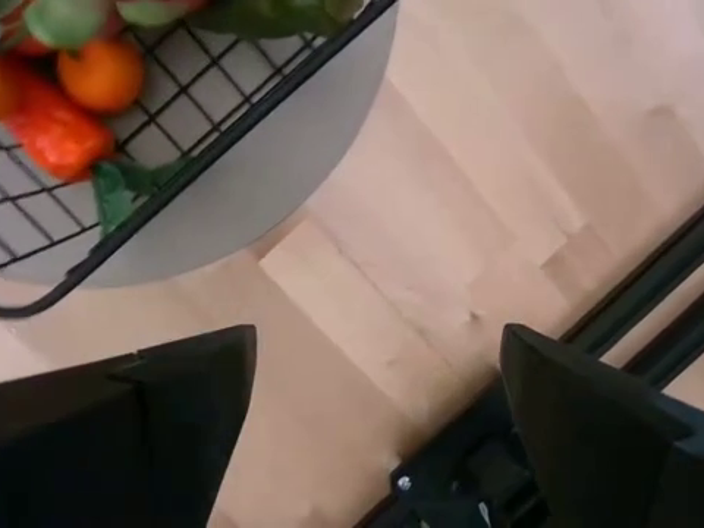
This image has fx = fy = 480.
Of the two, point [426, 228] and point [521, 380], the farther is point [426, 228].
The distance between the lens and point [147, 292] is 30 cm.
Point [270, 255] is at a depth of 31 cm.
The range from the camera to point [429, 251] is 33 cm.
Point [395, 65] appears at a camera distance of 30 cm.
